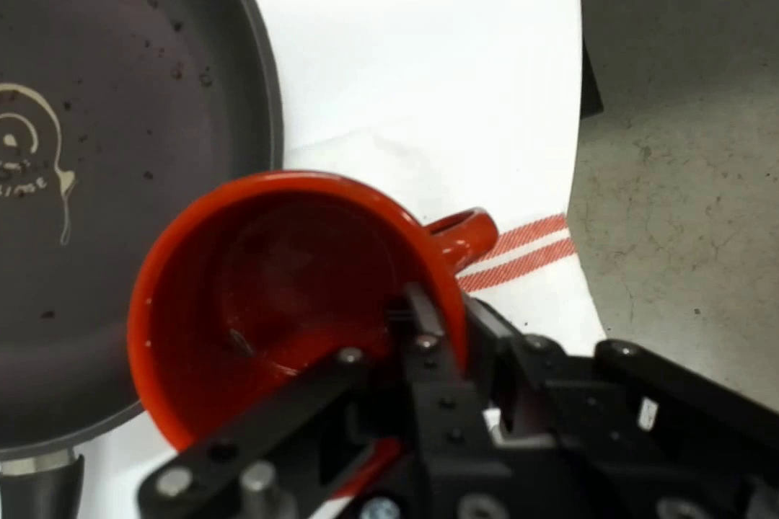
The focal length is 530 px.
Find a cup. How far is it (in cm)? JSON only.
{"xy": [281, 264], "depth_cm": 20.7}
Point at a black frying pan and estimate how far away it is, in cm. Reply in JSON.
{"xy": [73, 110], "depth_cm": 28.7}
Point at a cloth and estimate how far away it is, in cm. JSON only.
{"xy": [432, 85], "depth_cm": 28.6}
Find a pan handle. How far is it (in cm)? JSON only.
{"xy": [40, 480], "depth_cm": 25.9}
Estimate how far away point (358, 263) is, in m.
0.204
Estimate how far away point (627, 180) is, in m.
1.024
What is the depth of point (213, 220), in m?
0.159
